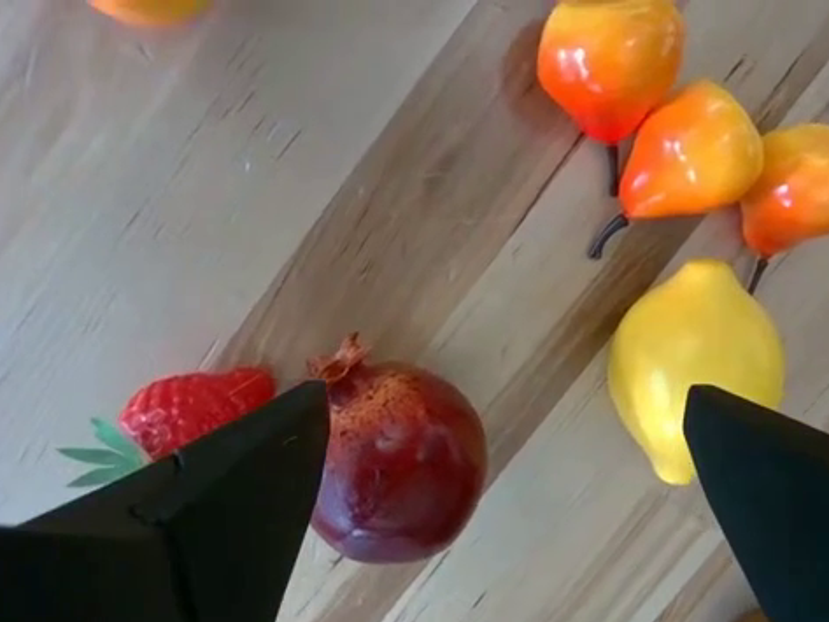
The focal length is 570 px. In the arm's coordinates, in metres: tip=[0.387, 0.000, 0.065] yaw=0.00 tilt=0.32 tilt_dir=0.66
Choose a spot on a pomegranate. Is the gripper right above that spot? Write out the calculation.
Pomegranate: pixel (402, 459)
Spot straight below the gripper: (444, 359)
Error right in the picture: about -0.018 m
Error up in the picture: about -0.013 m
Picture right, in the arm's axes = (cos(yaw), sin(yaw)) = (cos(0.00), sin(0.00)) = (1.000, 0.000)
Picture up, in the arm's axes = (-sin(yaw), cos(yaw)) = (0.000, 1.000)
Move = error right * picture right + error up * picture up = -0.018 * (1.000, 0.000) + (-0.013) * (0.000, 1.000) = (-0.018, -0.013) m
Goal = tip + move = (0.387, 0.000) + (-0.018, -0.013) = (0.369, -0.013) m
Distance to move = sqrt((-0.018)^2 + (-0.013)^2) = 0.022 m
Lined up (within 0.02 m)? 0.022 >= 0.02, so no
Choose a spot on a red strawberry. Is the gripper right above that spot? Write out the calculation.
Red strawberry: pixel (198, 405)
Spot straight below the gripper: (444, 359)
Error right in the picture: about -0.062 m
Error up in the picture: about -0.003 m
Picture right, in the arm's axes = (cos(yaw), sin(yaw)) = (cos(0.00), sin(0.00)) = (1.000, 0.000)
Picture up, in the arm's axes = (-sin(yaw), cos(yaw)) = (0.000, 1.000)
Move = error right * picture right + error up * picture up = -0.062 * (1.000, 0.000) + (-0.003) * (0.000, 1.000) = (-0.062, -0.003) m
Goal = tip + move = (0.387, 0.000) + (-0.062, -0.003) = (0.325, -0.003) m
Distance to move = sqrt((-0.062)^2 + (-0.003)^2) = 0.062 m
Lined up (within 0.02 m)? 0.062 >= 0.02, so no
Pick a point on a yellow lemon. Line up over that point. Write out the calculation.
Yellow lemon: pixel (693, 365)
Spot straight below the gripper: (444, 359)
Error right in the picture: about 0.054 m
Error up in the picture: about 0.003 m
Picture right, in the arm's axes = (cos(yaw), sin(yaw)) = (cos(0.00), sin(0.00)) = (1.000, 0.000)
Picture up, in the arm's axes = (-sin(yaw), cos(yaw)) = (0.000, 1.000)
Move = error right * picture right + error up * picture up = 0.054 * (1.000, 0.000) + 0.003 * (0.000, 1.000) = (0.054, 0.003) m
Goal = tip + move = (0.387, 0.000) + (0.054, 0.003) = (0.441, 0.003) m
Distance to move = sqrt(0.054^2 + 0.003^2) = 0.054 m
Lined up before the move (within 0.02 m)? 0.054 >= 0.02, so no
